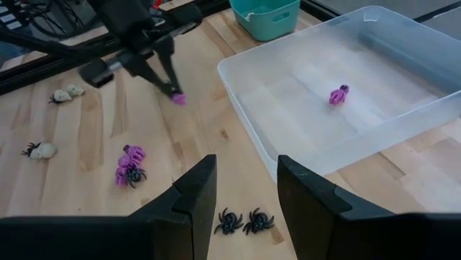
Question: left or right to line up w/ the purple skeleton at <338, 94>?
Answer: Right

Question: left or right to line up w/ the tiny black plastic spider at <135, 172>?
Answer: Left

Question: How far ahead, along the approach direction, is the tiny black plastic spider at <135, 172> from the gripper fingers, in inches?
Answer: Approximately 6.3in

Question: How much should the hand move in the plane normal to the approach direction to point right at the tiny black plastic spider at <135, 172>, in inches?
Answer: Left by 5.0in; down by 3.9in

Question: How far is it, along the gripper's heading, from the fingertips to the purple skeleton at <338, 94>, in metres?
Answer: Approximately 0.212m

